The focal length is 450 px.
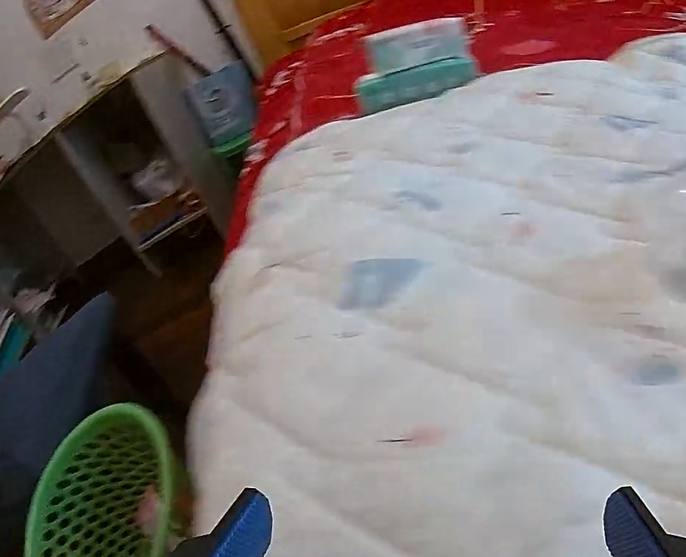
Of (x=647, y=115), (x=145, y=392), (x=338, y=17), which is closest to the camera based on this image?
(x=647, y=115)

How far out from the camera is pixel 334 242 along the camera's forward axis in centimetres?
30.4

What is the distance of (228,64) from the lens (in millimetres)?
1708

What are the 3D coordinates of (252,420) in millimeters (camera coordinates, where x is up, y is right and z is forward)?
(-69, -47, 217)

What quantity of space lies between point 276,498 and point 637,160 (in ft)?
1.090

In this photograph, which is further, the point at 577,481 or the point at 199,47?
the point at 199,47

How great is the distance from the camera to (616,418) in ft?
0.488

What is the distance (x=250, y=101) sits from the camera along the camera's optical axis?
65.05 inches

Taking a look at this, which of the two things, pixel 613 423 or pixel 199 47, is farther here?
pixel 199 47

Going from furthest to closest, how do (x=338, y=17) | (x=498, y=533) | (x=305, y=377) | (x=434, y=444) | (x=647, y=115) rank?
(x=338, y=17) > (x=647, y=115) > (x=305, y=377) > (x=434, y=444) > (x=498, y=533)

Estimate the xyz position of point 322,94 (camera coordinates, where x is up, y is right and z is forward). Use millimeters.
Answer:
(311, -46, 719)

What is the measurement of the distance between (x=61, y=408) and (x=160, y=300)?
43.14 inches

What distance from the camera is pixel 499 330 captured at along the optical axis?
0.207 m

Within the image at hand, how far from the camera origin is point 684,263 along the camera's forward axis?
0.199m

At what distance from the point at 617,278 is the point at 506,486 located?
0.450ft

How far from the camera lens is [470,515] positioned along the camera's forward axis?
139 mm

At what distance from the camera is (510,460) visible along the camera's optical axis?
0.151 metres

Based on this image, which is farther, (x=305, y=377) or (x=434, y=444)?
(x=305, y=377)

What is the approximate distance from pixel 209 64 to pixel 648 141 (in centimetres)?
181.3

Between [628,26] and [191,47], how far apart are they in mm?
1604

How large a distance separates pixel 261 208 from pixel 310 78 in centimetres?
53.0

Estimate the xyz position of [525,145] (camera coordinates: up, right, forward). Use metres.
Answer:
(0.119, 0.148, 0.353)

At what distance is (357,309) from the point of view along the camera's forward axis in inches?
9.65
